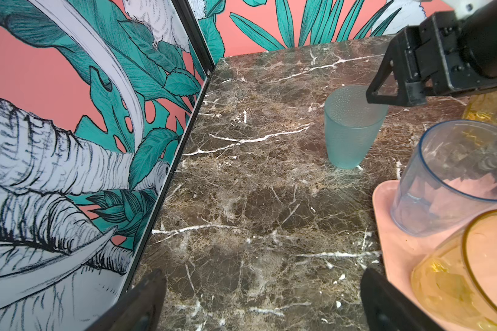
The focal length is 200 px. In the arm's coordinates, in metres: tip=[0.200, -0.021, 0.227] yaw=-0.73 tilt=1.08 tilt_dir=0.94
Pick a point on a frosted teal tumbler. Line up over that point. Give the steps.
Frosted teal tumbler: pixel (354, 118)
Spot straight below the gripper: (290, 302)
Gap right in the image ≈ 0.109 m
Gap up in the image ≈ 0.184 m
Image right, in the arm's axes = (cos(yaw), sin(yaw)) = (cos(-0.73), sin(-0.73)) = (0.745, -0.667)
Image up, in the arm's axes = (-sin(yaw), cos(yaw)) = (0.667, 0.745)
Move = gap right · image right + gap up · image up = 0.109 · (0.745, -0.667) + 0.184 · (0.667, 0.745) = (0.204, 0.064) m
Target = tip + move = (0.200, -0.021) + (0.204, 0.064) = (0.404, 0.043) m
Distance to move = √(0.204² + 0.064²) = 0.214 m
Already lined up (within 0.02 m)? 0.214 ≥ 0.02, so no
